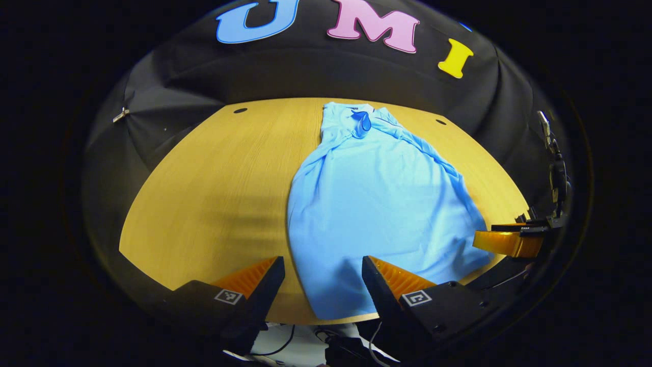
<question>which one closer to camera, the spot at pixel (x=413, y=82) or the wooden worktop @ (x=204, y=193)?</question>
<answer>Of the two, the spot at pixel (x=413, y=82) and the wooden worktop @ (x=204, y=193), the one nearest the camera is the wooden worktop @ (x=204, y=193).</answer>
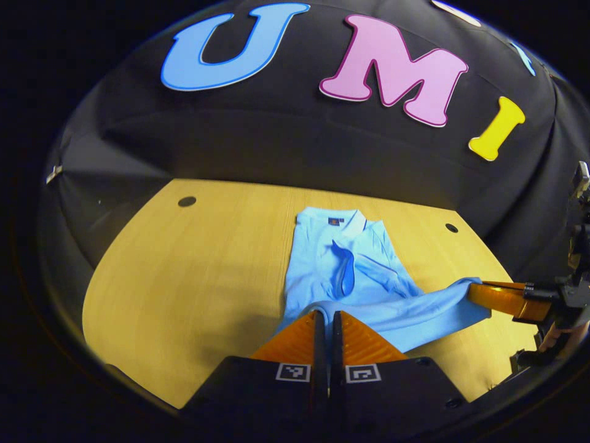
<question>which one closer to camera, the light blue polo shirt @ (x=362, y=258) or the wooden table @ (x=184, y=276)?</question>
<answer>Of the two, the light blue polo shirt @ (x=362, y=258) and the wooden table @ (x=184, y=276), the one nearest the camera is the wooden table.</answer>
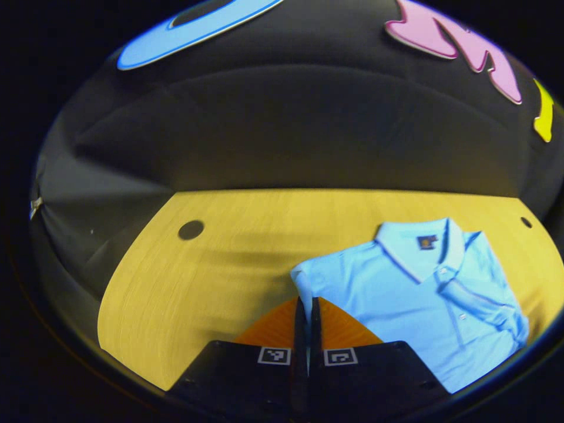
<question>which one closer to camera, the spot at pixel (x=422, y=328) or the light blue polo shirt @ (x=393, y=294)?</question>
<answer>Of the two, the spot at pixel (x=422, y=328) and the light blue polo shirt @ (x=393, y=294), the one nearest the camera is the spot at pixel (x=422, y=328).</answer>
